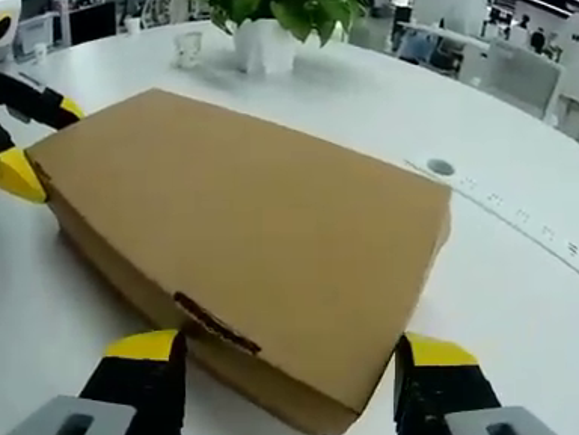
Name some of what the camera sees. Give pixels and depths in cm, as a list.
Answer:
- round socket [441,166]: 39.2 cm
- white strip [516,222]: 30.9 cm

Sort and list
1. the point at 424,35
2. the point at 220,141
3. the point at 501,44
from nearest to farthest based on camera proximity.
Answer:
the point at 220,141
the point at 501,44
the point at 424,35

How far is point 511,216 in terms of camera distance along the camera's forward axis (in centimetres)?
31.8

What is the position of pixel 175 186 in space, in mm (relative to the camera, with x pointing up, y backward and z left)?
(15, -159, 60)

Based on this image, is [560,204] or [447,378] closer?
[447,378]

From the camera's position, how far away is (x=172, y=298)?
11.2 cm

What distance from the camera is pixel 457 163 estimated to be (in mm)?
404

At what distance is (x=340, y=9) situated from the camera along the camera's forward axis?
51.9 centimetres

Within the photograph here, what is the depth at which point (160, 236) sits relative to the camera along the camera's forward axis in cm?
13.3

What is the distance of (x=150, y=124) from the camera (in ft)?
0.696

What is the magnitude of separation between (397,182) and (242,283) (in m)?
0.104

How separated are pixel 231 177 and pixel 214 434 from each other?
148 millimetres

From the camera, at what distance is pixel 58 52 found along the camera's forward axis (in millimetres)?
1023

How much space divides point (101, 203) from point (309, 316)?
0.119 meters

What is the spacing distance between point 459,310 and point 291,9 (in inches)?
21.75

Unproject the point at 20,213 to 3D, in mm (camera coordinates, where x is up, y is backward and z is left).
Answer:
(-5, -262, 300)

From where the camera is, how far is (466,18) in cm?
362.7

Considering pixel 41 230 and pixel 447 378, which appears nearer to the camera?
pixel 447 378
